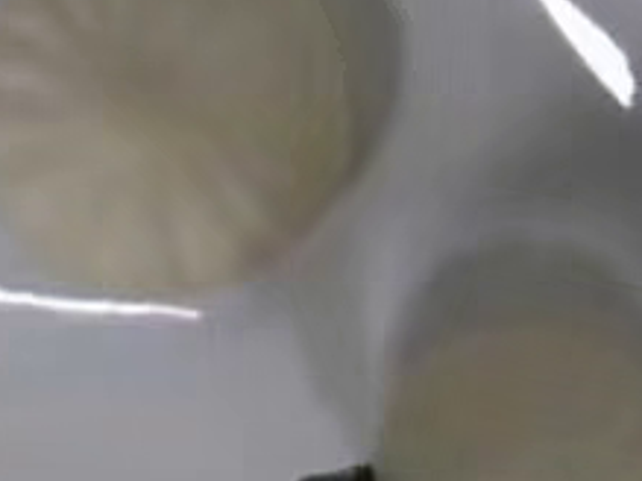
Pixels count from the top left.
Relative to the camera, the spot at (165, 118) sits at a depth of 0.218 meters.
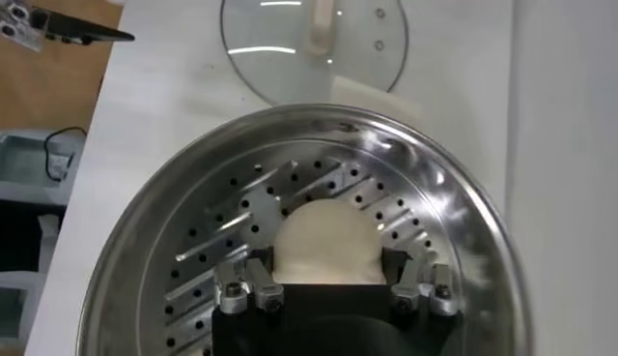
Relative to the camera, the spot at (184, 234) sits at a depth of 0.262 meters.
